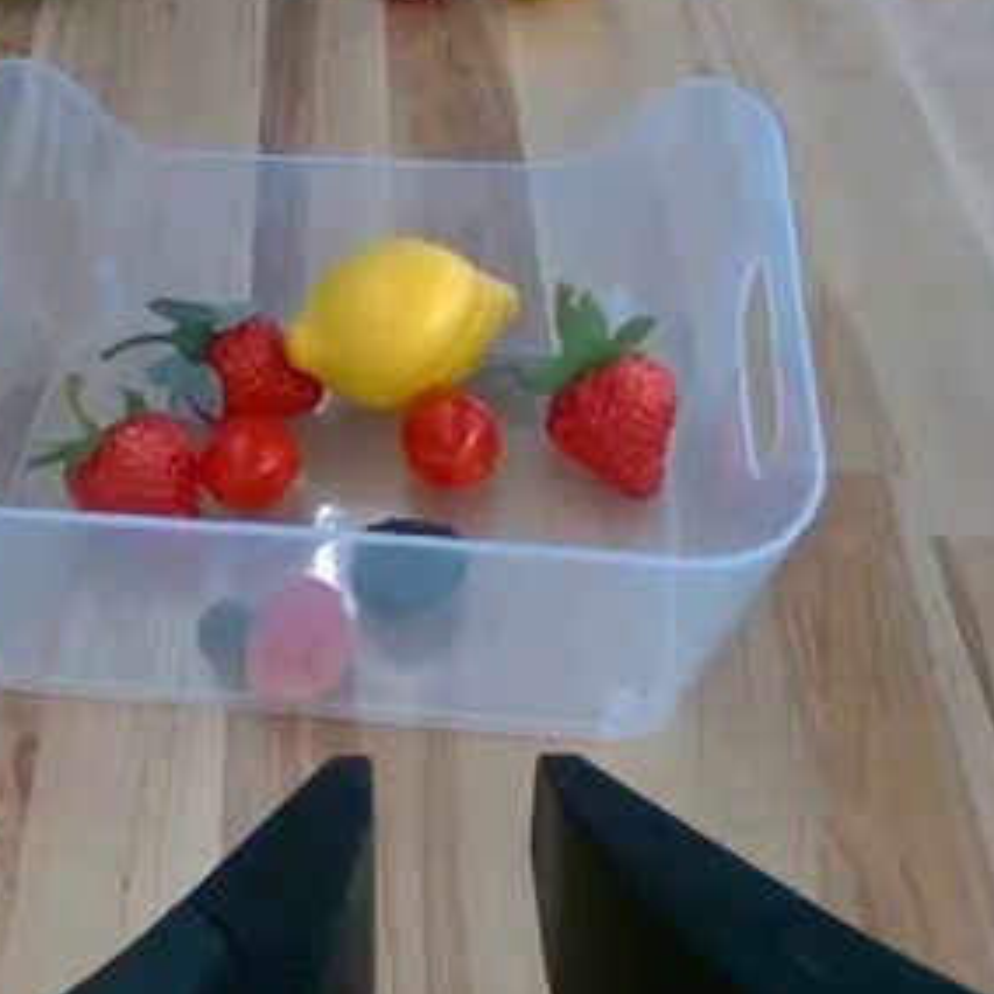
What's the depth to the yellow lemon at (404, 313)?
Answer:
276 millimeters
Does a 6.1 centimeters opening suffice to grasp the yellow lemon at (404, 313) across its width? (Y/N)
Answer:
Y
